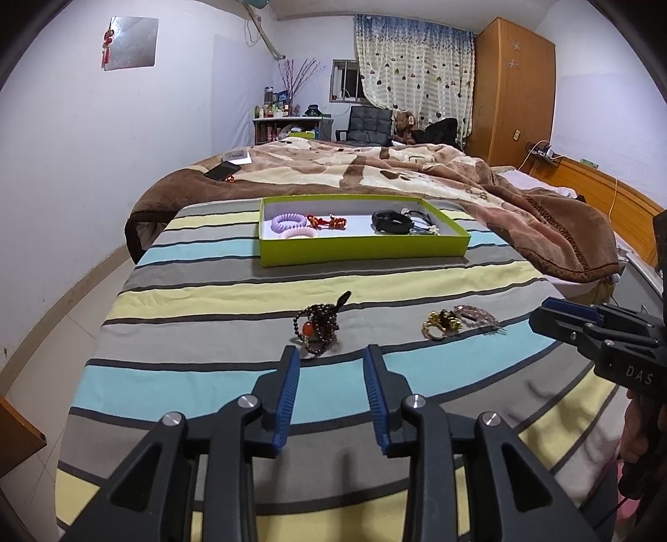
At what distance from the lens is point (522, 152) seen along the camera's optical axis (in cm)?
139.5

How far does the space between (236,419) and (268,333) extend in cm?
13.9

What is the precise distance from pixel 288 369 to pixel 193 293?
18.3cm

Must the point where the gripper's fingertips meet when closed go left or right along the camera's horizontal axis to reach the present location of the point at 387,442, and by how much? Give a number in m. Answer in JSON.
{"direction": "right", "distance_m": 0.017}

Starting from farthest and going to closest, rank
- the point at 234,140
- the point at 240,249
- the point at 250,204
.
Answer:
the point at 234,140
the point at 250,204
the point at 240,249

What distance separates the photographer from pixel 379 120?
2.169 m

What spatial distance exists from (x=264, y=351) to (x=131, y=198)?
1.594 metres

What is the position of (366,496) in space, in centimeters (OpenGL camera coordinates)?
(2.0, -11.5, -10.4)

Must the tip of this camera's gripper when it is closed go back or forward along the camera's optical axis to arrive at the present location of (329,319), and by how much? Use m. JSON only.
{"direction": "forward", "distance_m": 0.065}

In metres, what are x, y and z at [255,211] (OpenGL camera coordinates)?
(-0.127, 0.128, -0.412)

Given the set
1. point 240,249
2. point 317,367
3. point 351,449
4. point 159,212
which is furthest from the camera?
point 159,212

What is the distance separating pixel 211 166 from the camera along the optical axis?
0.826 meters

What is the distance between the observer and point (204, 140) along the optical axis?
63.75 inches

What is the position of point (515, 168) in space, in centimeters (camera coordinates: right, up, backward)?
(148.5, 94.6, -148.9)

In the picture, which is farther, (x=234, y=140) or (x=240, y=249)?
(x=234, y=140)

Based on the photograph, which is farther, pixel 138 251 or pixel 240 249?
pixel 138 251

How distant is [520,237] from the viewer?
1.962 ft

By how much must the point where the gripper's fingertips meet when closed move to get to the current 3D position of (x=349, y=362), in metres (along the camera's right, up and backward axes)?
(0.015, -0.022, -0.054)

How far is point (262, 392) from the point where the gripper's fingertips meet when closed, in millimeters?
54

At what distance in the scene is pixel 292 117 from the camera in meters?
2.142

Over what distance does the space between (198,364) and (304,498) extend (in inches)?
4.82

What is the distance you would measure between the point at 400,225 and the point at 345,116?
265.8cm

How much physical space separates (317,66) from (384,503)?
3208mm

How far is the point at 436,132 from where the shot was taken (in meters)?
2.039

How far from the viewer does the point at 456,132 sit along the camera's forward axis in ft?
6.722

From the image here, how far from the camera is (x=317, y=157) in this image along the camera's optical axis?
1073 mm

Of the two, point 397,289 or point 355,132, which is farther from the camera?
point 355,132
